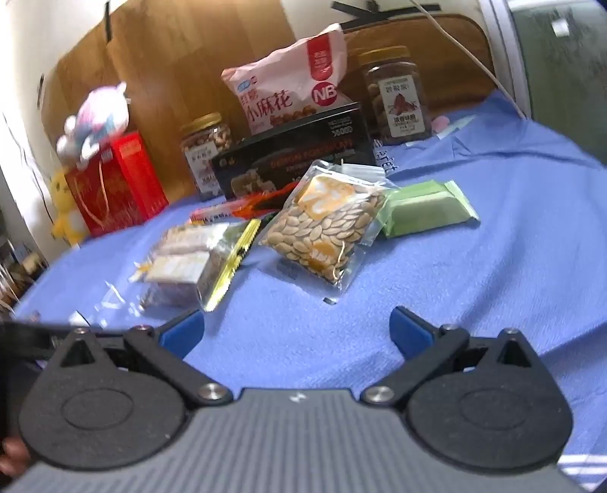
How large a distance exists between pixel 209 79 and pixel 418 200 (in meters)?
0.503

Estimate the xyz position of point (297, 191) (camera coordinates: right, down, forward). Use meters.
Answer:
(-0.001, -0.045, 0.244)

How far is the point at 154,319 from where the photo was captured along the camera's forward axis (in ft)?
0.740

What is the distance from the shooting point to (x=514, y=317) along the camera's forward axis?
116mm

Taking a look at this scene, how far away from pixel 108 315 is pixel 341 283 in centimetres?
25.5

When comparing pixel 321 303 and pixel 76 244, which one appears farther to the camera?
pixel 76 244

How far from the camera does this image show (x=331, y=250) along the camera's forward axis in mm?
199

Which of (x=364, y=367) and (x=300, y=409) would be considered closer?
(x=300, y=409)

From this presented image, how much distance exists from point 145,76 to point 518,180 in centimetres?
70.2

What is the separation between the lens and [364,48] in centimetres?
41.9

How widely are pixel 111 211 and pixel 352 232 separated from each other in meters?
0.567

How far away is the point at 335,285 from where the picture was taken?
0.191 metres

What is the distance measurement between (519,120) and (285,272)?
449mm

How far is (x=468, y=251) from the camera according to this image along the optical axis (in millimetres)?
168

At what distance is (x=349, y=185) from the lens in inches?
8.84

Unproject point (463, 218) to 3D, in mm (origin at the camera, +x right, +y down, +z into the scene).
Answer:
(129, -19, 193)

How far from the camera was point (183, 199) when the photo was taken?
1.994 ft

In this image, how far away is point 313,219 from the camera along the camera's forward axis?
21.9cm

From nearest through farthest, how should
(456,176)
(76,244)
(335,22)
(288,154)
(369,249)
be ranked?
(369,249), (456,176), (288,154), (335,22), (76,244)

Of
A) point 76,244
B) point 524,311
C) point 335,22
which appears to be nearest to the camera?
point 524,311

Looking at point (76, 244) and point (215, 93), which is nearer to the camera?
point (215, 93)

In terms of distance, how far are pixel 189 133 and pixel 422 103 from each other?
0.418 meters

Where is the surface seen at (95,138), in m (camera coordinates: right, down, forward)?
(-0.414, -0.213, 0.438)
